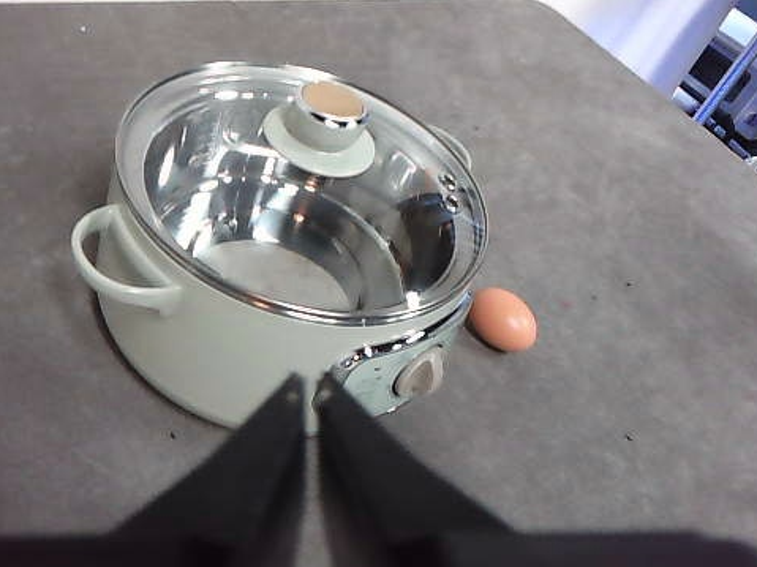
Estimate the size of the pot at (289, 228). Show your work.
True span ≈ 22.1 cm
Edges: (112, 177), (457, 330)
Apparent span = sqrt((457 - 112)^2 + (330 - 177)^2) = 377 px
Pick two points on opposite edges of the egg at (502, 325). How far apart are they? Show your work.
True span ≈ 4.6 cm
Edges: (495, 348), (513, 294)
Apparent span = sqrt((513 - 495)^2 + (348 - 294)^2) = 57 px
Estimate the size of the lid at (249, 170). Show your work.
True span ≈ 23.5 cm
Edges: (124, 117), (475, 268)
Apparent span = sqrt((475 - 124)^2 + (268 - 117)^2) = 382 px
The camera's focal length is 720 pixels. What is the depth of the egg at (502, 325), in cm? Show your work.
Depth = focal length * true span / apparent span = 720 * 4.6 / 57 = 58.1 cm
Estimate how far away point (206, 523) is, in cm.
8.0
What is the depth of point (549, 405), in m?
0.551
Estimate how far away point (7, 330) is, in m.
0.478
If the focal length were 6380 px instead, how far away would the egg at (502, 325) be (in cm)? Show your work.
Depth = focal length * true span / apparent span = 6380 * 4.6 / 57 = 514.9 cm
